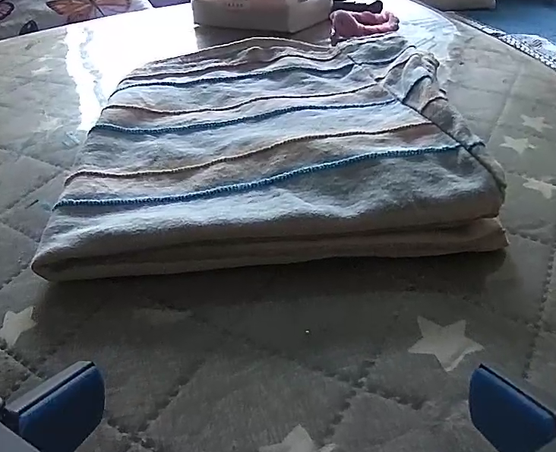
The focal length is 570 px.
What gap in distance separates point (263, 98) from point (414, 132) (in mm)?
95

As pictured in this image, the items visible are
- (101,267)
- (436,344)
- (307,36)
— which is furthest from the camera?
(307,36)

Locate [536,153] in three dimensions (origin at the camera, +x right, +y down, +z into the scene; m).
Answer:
(0.150, -0.042, 0.303)

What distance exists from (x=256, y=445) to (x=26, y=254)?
150mm

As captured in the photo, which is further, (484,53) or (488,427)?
(484,53)

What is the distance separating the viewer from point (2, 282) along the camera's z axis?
23.1 cm

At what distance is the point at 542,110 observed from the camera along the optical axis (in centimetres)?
35.1

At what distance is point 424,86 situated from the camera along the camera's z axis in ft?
0.90

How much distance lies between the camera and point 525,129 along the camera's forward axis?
1.079ft

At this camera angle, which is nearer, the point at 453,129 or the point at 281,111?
the point at 453,129

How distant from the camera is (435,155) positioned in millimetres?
241

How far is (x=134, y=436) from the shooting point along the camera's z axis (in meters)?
0.17

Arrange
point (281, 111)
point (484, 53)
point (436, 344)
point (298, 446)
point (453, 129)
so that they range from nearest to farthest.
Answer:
point (298, 446) → point (436, 344) → point (453, 129) → point (281, 111) → point (484, 53)

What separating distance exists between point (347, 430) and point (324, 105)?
0.609 feet

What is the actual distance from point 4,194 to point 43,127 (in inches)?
3.57

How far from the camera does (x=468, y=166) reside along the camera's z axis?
0.759 ft

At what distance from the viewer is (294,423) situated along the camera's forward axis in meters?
0.17

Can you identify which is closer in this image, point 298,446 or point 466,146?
point 298,446

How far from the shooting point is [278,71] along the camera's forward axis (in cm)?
34.5

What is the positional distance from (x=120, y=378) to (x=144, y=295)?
0.04 m

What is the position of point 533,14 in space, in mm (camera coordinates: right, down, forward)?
(906, -757, 1769)

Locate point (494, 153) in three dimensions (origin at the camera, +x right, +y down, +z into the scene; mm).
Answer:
(124, -42, 305)

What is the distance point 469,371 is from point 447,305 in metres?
0.03
